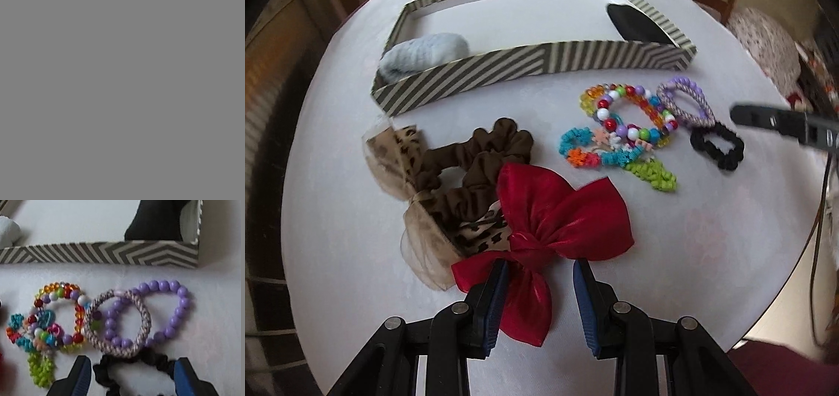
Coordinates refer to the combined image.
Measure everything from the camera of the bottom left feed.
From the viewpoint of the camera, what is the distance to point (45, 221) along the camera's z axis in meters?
0.287

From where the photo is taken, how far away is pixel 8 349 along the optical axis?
0.212 m

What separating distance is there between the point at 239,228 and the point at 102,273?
0.151 meters

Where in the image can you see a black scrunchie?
(136, 393)

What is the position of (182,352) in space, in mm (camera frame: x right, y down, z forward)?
(48, 43, 160)

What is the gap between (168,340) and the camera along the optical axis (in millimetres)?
167

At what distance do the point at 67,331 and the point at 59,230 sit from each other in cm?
14.0

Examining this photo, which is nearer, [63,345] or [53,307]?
[63,345]

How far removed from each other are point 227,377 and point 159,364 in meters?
0.055

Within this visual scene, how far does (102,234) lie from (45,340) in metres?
0.130

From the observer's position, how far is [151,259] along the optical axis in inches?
7.42

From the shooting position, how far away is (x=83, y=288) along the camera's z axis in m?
0.213

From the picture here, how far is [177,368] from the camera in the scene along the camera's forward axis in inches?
4.45

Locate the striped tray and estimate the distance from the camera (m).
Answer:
[84,253], 0.205 m

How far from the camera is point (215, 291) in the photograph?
0.172 metres

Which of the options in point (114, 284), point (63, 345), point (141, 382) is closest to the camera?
point (141, 382)

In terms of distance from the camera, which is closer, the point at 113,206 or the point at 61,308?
the point at 61,308

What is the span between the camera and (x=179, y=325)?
16.9cm

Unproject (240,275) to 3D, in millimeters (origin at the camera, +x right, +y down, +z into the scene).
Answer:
(107, -21, 171)
